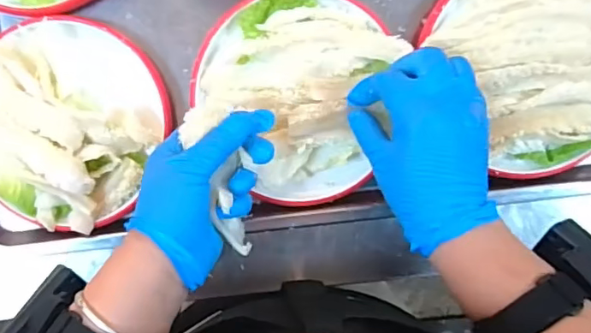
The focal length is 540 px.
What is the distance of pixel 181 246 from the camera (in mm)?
349

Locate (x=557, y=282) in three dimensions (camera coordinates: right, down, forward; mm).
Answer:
(160, 73, 349)

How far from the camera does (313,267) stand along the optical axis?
48.1 centimetres

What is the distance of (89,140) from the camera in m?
0.44

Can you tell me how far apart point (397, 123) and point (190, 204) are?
157 millimetres

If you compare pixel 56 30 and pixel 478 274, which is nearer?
pixel 478 274

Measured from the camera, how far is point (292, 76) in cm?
44.5

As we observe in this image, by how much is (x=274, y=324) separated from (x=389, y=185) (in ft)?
0.43

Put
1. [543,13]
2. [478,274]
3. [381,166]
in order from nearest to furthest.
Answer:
[478,274], [381,166], [543,13]

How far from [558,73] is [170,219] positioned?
322 mm

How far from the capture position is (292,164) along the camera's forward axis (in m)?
0.45

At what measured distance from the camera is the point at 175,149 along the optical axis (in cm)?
38.3

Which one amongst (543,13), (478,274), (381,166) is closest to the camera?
(478,274)

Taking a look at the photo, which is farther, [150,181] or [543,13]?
[543,13]

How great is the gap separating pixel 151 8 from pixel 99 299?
0.853ft

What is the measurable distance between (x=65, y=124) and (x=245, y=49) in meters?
0.15

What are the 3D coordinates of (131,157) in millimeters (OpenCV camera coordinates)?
(-138, -7, 444)

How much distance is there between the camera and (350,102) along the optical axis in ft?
1.47

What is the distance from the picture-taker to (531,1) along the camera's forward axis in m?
0.45

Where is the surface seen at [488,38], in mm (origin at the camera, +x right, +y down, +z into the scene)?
(149, -99, 455)

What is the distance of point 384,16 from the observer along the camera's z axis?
47.0 cm

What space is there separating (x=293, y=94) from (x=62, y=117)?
185mm
